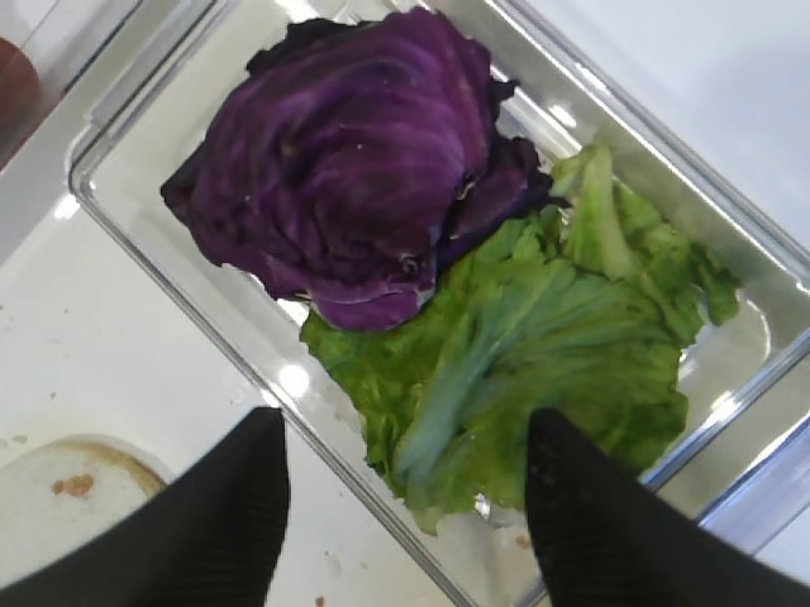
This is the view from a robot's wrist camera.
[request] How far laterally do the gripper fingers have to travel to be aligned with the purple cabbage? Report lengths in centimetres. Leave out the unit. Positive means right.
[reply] -1.6
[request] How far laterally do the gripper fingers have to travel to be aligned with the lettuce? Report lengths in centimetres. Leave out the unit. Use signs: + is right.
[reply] 4.0
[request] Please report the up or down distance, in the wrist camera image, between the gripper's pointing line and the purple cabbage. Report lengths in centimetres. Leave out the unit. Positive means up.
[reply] 3.8
